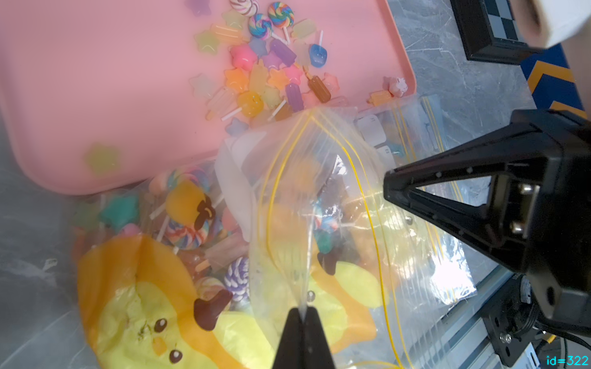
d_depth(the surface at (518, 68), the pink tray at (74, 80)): 27.5 cm
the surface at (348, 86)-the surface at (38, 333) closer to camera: The surface at (38, 333)
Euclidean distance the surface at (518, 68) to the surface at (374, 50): 35.1 cm
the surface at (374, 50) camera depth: 32.2 cm
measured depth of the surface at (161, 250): 15.7 cm
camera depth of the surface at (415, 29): 36.9 cm
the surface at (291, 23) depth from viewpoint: 27.5 cm
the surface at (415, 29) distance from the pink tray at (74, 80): 39.9 cm
